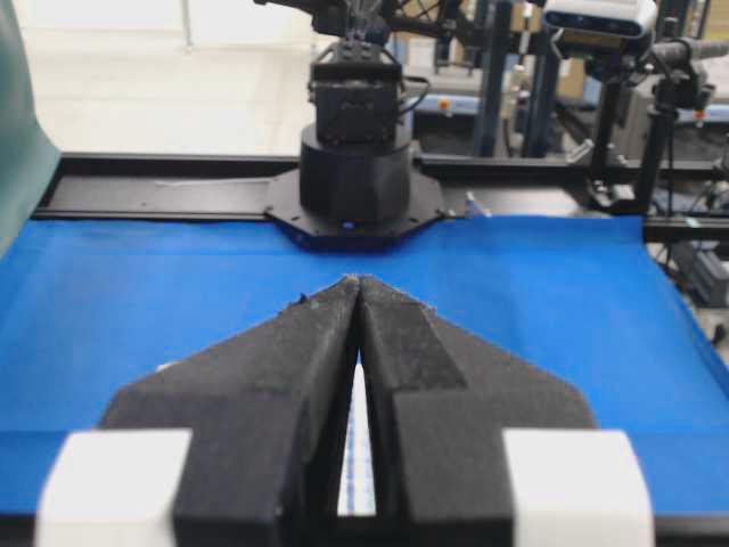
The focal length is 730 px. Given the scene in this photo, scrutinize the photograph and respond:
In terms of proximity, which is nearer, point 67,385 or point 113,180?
point 67,385

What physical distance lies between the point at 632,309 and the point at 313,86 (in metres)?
0.377

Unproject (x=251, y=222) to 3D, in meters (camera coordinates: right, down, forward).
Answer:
(-0.116, -0.053, 0.838)

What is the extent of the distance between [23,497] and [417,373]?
48.2 centimetres

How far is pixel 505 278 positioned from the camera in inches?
28.67

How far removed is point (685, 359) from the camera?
0.623 m

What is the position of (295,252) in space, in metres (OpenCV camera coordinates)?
(-0.060, -0.018, 0.780)

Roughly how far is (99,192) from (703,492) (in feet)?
2.421

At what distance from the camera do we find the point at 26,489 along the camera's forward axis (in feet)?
1.616

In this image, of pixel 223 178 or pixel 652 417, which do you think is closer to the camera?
pixel 652 417

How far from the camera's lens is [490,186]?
954 mm

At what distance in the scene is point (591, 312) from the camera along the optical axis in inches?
26.66

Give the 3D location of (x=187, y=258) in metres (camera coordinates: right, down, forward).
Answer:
(-0.174, -0.012, 0.768)

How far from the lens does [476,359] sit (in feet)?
0.308

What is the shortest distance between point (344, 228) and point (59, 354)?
12.40 inches

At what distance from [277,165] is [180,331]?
1.170 feet

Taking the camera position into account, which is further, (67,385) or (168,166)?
(168,166)

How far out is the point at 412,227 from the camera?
79.4 centimetres

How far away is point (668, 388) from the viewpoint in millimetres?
591

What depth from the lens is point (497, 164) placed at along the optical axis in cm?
97.9

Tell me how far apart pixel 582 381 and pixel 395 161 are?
304 millimetres
